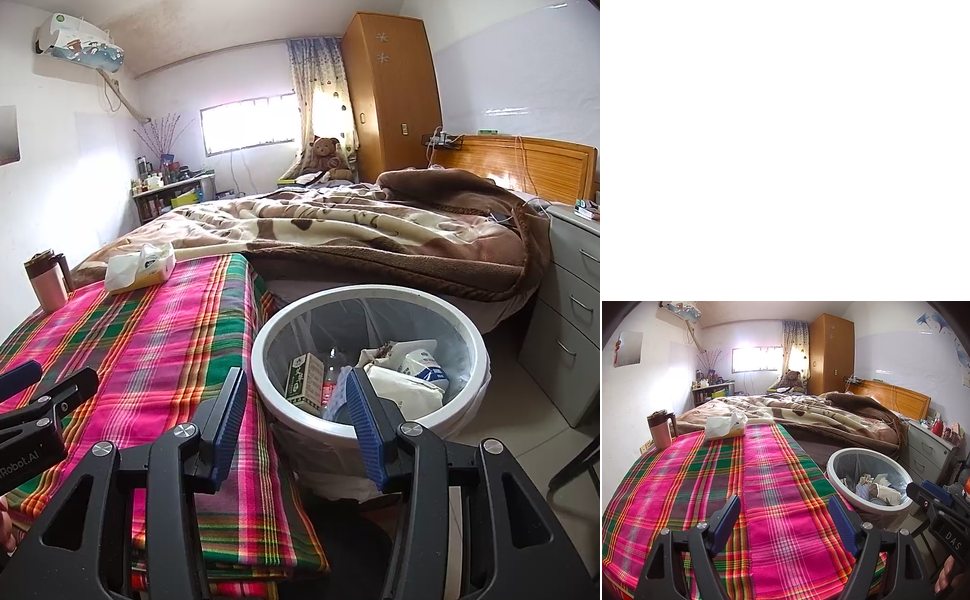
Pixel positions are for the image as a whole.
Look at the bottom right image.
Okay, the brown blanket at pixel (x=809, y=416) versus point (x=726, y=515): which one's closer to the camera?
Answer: point (x=726, y=515)
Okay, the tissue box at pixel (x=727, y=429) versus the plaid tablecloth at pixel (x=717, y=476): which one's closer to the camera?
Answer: the plaid tablecloth
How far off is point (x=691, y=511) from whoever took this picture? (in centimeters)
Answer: 18.9cm
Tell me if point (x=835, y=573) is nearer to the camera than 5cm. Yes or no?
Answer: no
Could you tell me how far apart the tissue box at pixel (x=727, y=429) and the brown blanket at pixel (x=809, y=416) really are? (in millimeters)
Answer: 509mm
